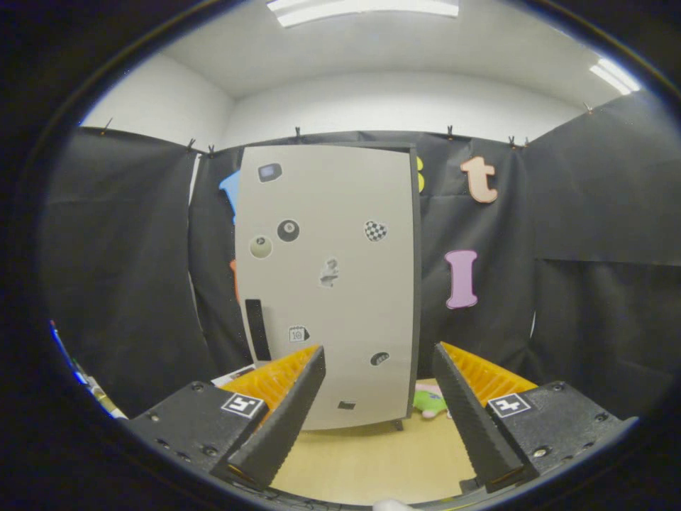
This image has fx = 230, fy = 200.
Next: depth of point (317,155) minus depth of point (535,397). (Unit: mm) 364 mm.
Tell me if point (417,233) is beyond 700 mm from the camera. Reply YES or NO. NO.
which one is more distant point (220,275) or point (240,216) Point (220,275).
How far off is point (208,258) from whoever took this picture? (Unit: mm) 1158 mm.
distance from point (317,155) to point (316,171)? (Unit: mm) 39 mm.
